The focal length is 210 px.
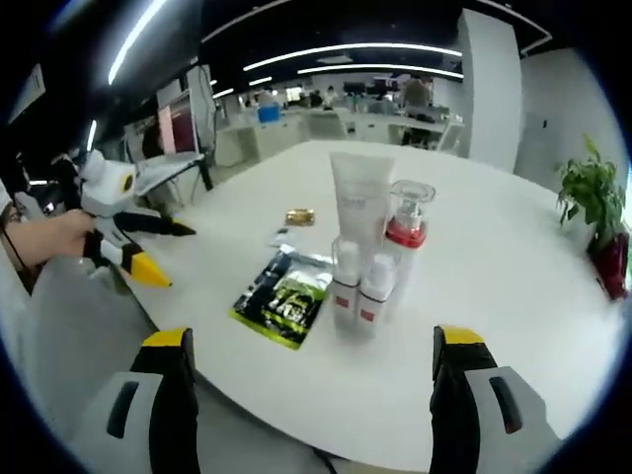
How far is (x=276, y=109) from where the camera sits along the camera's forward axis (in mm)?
2674

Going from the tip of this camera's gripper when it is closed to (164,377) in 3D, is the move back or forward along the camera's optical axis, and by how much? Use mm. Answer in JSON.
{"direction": "back", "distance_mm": 74}

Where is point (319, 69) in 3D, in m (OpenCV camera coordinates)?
(0.156, -3.926, 3.707)

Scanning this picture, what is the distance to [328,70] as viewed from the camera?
12.089 ft

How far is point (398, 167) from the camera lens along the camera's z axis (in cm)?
69.6

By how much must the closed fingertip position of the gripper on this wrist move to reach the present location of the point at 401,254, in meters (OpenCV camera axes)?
(0.070, -0.040, 0.052)

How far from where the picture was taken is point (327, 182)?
24.19 inches

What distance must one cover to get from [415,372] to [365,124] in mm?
2446

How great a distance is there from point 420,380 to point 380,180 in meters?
0.22

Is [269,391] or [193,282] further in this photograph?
[193,282]

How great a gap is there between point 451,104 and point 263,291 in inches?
208.31

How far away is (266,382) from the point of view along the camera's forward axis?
190mm

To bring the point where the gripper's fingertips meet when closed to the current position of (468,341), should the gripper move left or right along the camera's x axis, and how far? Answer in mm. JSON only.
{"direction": "right", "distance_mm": 62}

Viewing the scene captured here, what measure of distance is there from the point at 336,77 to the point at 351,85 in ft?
1.31

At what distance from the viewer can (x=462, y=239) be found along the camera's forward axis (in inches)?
13.65

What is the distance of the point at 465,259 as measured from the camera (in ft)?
1.00

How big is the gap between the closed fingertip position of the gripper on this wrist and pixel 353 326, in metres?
0.11

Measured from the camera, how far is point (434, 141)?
100.74 inches

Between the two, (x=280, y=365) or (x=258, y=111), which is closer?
(x=280, y=365)

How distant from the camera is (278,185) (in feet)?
2.08

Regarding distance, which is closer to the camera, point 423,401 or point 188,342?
point 188,342

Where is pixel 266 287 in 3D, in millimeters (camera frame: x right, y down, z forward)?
(-70, 75, 303)

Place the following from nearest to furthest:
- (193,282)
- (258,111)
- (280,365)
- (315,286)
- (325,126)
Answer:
(280,365), (315,286), (193,282), (325,126), (258,111)

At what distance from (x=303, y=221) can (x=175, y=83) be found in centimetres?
441.3

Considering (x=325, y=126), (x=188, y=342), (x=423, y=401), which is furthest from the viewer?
(x=325, y=126)

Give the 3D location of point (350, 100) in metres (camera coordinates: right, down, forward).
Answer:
(0.810, -2.995, 3.782)

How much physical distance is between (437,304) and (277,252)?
0.28m
